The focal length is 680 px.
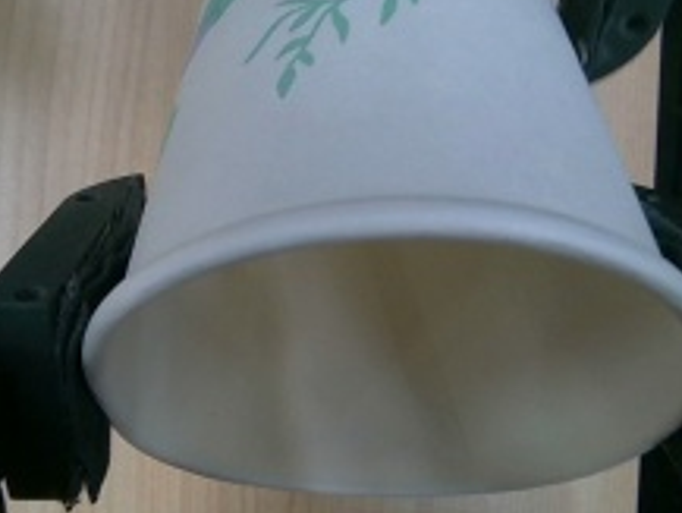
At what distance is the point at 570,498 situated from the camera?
238mm

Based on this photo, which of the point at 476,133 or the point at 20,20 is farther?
the point at 20,20

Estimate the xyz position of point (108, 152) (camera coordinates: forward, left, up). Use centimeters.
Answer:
(19.9, 7.0, 3.1)

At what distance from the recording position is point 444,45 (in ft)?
0.214

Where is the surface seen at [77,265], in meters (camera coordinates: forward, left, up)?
(0.073, 0.029, -0.001)

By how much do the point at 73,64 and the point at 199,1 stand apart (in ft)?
0.140

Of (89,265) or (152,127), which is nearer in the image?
(89,265)

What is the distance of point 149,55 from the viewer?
201 millimetres

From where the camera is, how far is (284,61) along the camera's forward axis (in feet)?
0.211

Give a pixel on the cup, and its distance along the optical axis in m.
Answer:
(400, 196), 0.053 m

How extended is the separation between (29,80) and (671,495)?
276mm

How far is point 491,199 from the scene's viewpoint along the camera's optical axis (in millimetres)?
54

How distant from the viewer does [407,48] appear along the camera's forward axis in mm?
64

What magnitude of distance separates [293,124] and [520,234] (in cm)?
2.1

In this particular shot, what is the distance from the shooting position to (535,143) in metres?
0.061

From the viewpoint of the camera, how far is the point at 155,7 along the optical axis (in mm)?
201

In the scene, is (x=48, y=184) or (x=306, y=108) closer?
(x=306, y=108)

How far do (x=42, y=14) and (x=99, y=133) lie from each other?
0.039m
